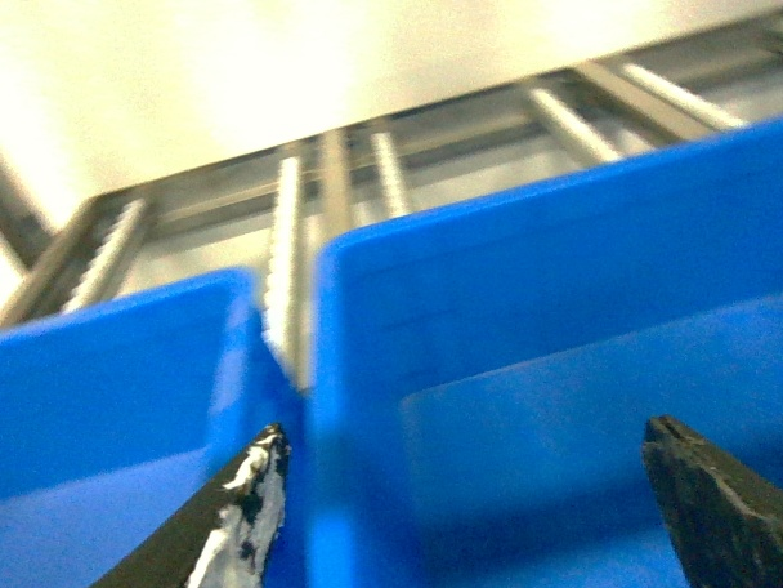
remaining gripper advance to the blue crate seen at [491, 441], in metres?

Looks like 0.214 metres.

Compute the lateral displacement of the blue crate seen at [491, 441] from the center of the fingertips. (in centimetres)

Approximately 4.6 centimetres right.

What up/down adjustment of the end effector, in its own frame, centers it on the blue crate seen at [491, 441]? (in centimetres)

Go 20.5 centimetres down.

